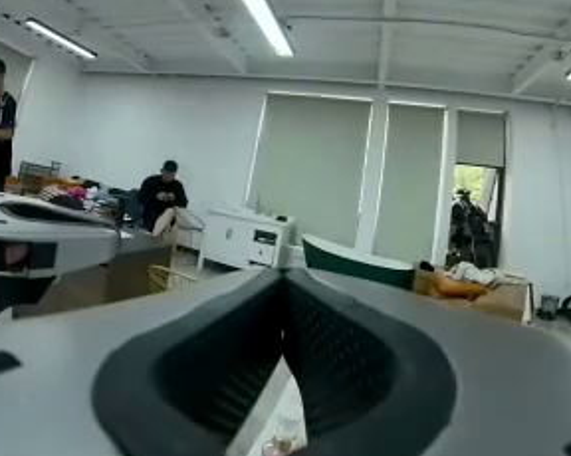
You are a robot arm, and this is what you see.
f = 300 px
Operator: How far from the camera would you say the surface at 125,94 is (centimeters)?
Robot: 449.1 cm
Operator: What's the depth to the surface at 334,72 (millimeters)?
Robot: 3358 mm
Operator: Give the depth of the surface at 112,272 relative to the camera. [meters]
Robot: 1.267 m
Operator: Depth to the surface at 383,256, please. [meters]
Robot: 3.730 m
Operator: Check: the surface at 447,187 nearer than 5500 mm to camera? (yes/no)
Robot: yes
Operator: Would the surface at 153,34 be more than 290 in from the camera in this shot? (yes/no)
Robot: no
